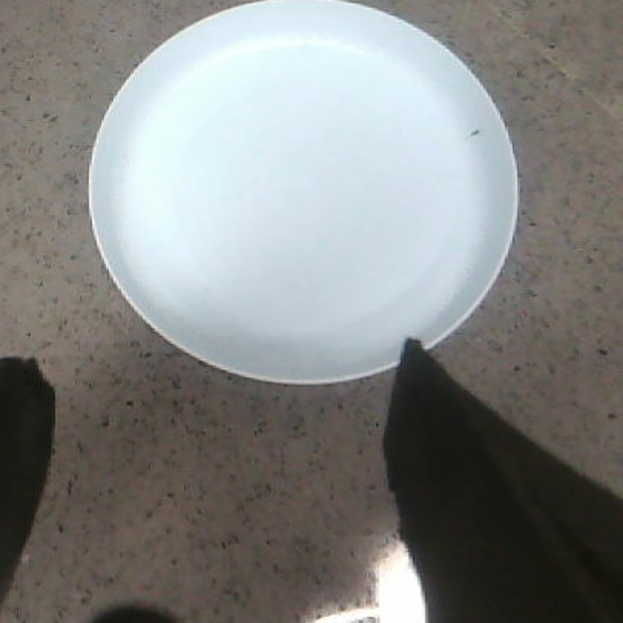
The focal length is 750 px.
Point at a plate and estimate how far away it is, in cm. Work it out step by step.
Location: (304, 177)
Opposite edges: (89, 191), (517, 191)
Size in pixels = 517 − 89 = 428 px
True size ≈ 18.4 cm
Distance = focal length × true size ÷ size in pixels = 750 × 18.4 ÷ 428 = 32.2 cm
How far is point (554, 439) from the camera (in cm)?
30.3
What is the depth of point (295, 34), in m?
0.362
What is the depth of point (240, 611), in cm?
28.7
